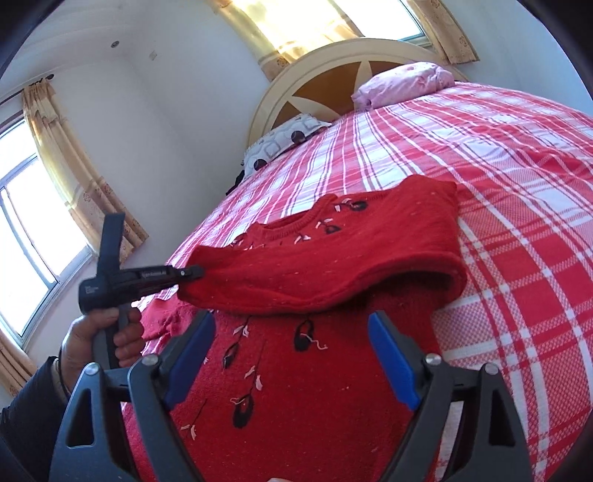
Prompt: What's the depth of the spot at <414, 184> in this frame? Give it in cm. Tell me briefly.
Response: Somewhere near 20 centimeters.

Prompt: What's the z-distance of the spot at <253, 78> from the camera? Give it in cm. Tell me briefly.
Response: 141 centimeters or so.

Prompt: How far back from the lens is the spot at <355, 170>? Give it in cm. Tell me briefly.
Response: Roughly 42 centimeters from the viewpoint.

Prompt: Work out how far the spot at <263, 103> is from the camera's viewpoint. Give it in cm. Tell me briefly.
Response: That's 148 centimeters.

Prompt: Let me know whether the spot at <141, 198> is farther from the camera than 240 centimeters.
Response: nope

Prompt: What's the spatial distance between the spot at <141, 198> and the spot at <143, 125>? Give it in cm. Tell me briefly.
Response: They're about 80 centimeters apart.

Prompt: If I drew a straight line from the spot at <263, 103> to the spot at <355, 170>, how long would it be? Give it in cm. Tell me briefly.
Response: Close to 150 centimeters.

